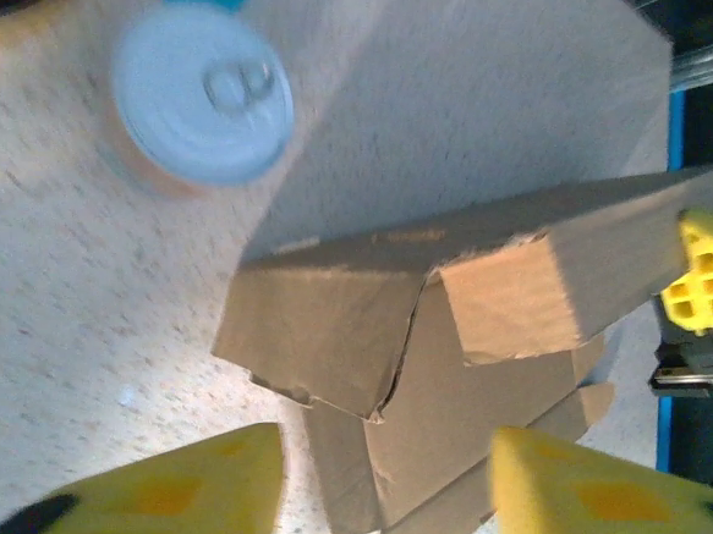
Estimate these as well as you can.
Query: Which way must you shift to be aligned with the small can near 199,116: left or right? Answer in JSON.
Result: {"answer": "left"}
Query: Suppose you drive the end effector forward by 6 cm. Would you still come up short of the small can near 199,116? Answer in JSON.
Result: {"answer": true}
